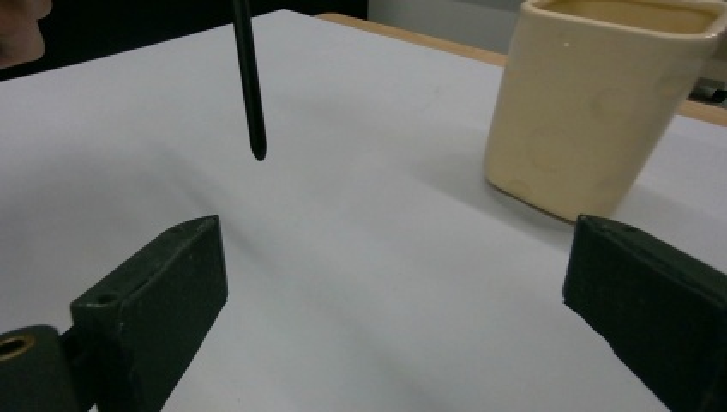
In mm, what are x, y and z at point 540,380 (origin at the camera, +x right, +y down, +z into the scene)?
(74, 72, 154)

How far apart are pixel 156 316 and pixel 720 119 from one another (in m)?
0.461

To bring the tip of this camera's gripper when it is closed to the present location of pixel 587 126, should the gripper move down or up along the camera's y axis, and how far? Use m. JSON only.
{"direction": "up", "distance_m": 0.045}

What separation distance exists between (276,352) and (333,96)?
0.257 metres

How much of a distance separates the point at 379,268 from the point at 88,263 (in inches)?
6.33

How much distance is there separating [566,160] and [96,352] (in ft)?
0.686

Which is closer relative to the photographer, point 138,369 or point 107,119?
point 138,369

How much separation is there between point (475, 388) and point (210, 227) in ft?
0.414

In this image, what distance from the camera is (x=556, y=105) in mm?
186

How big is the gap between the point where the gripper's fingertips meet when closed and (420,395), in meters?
0.081

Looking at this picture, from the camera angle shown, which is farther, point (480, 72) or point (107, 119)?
point (480, 72)

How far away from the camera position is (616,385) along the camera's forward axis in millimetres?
151

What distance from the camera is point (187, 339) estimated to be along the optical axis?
0.075 m

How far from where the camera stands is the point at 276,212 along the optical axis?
23.4cm

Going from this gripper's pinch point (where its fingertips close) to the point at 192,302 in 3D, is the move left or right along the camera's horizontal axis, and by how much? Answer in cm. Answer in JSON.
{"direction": "left", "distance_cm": 4.4}

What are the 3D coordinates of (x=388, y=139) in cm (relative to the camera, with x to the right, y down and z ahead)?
(2.0, -5.2, 29.7)

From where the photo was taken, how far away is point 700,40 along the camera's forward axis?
0.476ft

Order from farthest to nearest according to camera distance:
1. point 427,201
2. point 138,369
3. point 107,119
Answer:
point 107,119, point 427,201, point 138,369

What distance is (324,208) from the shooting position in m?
0.236

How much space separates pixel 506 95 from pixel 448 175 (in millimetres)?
71

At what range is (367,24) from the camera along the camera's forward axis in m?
0.576

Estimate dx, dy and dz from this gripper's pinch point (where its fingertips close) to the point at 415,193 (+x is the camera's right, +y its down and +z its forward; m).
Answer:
(0.026, -0.015, 0.134)

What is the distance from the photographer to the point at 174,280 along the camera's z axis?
7.0cm

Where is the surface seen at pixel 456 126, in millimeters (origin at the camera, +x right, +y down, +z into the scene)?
(78, -66, 311)

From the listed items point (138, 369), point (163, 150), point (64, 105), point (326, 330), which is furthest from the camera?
point (64, 105)

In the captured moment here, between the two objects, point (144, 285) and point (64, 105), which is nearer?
point (144, 285)

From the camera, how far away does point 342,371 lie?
6.21 inches
